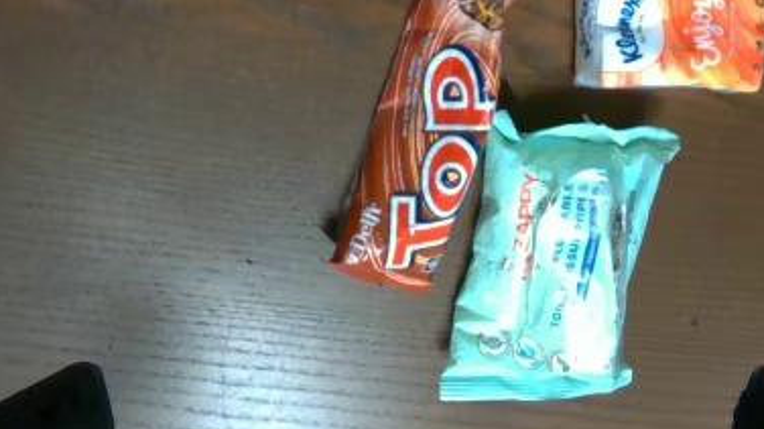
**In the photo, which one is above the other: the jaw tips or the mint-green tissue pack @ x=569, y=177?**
In the photo, the mint-green tissue pack @ x=569, y=177 is above the jaw tips.

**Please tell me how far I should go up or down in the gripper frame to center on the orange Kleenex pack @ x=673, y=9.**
A correction of 18 mm up.

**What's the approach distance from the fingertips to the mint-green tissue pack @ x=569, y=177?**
About 157 mm along the axis.

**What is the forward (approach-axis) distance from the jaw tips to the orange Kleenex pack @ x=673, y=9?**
Still 177 mm.

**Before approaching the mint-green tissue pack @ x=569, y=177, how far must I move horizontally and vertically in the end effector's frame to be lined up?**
Move 59 mm to the right and 42 mm down.

